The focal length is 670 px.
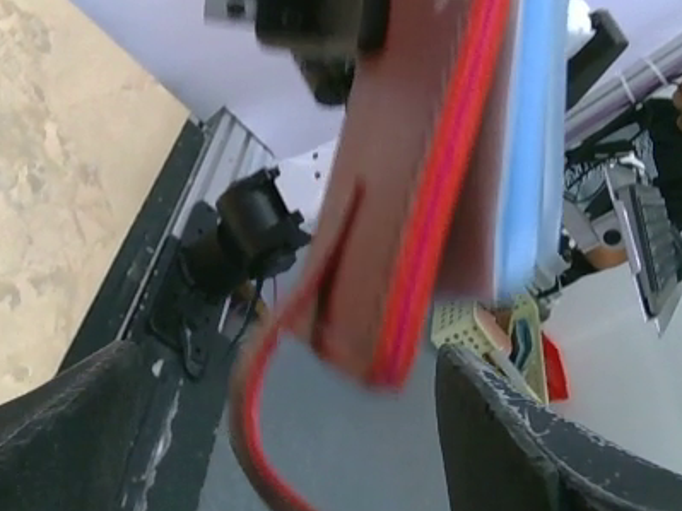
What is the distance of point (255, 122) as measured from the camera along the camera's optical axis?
89.9 centimetres

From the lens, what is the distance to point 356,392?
798mm

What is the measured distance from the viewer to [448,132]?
10.1 centimetres

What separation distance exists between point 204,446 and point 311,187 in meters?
0.24

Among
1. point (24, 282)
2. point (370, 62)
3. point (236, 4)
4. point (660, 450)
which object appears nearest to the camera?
point (370, 62)

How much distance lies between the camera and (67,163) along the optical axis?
2.056ft

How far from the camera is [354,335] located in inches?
4.36

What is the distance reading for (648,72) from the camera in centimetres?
78.6

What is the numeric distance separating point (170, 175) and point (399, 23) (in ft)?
2.12

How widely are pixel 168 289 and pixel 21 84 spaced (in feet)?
0.80

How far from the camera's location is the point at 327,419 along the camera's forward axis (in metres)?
0.73

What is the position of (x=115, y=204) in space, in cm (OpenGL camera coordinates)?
(-22.3, 5.1, -64.9)

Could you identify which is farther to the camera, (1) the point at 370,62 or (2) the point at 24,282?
(2) the point at 24,282

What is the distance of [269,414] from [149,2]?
20.05 inches

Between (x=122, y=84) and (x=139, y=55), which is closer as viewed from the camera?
(x=122, y=84)

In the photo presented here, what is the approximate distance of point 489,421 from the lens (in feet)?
0.33

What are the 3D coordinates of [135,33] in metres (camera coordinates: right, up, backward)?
(-0.257, 0.278, -0.819)

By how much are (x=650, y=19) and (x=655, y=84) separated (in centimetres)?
7.5

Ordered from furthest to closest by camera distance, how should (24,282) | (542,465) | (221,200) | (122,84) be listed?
(122,84), (221,200), (24,282), (542,465)

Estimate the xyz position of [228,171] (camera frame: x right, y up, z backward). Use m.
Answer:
(-0.141, 0.104, -0.826)

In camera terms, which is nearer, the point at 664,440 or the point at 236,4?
the point at 236,4

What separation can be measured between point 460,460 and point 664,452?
318.7 cm

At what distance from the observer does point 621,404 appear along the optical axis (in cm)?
317.5
